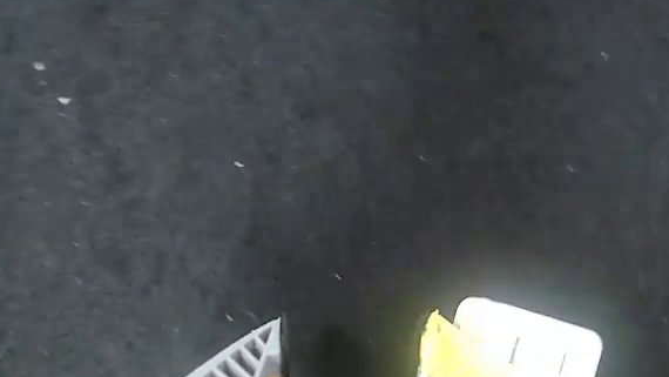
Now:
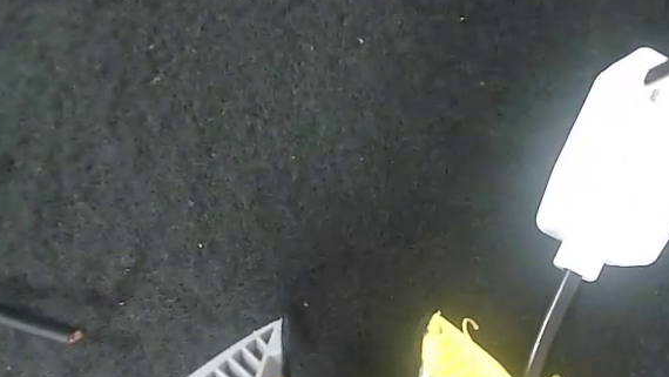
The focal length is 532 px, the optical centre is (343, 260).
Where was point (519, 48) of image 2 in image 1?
[408, 296]
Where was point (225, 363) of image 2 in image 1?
on the gripper
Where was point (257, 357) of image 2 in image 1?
on the gripper
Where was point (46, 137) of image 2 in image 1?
out of view
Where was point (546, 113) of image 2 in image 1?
hidden
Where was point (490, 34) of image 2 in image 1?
[374, 285]
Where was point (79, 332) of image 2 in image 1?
out of view
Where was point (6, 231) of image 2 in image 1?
out of view
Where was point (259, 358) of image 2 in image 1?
on the gripper
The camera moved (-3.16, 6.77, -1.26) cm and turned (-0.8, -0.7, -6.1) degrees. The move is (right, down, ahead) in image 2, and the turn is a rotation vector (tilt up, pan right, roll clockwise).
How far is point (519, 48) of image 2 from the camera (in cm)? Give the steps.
Match in image 1: (408, 296)
Lens distortion: small
With the camera's turn undone = (408, 296) rotated by (0.8, 0.7, 6.1) degrees = (411, 296)
Disparity in y = 296 - 48 = 248 px
Pixels from centre = 296 - 260 = 36 px
Depth = (focal length * move down - pixels from centre * move ahead) / disparity = (532 * 6.77 - 36 * (-1.26)) / 248 = (3601.64 - (-45.36)) / 248 = 3647 / 248 = 14.7 cm
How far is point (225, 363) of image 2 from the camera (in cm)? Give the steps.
Match in image 1: it moves with the camera, so can't triangulate
Depth by eye: about 11.2 cm
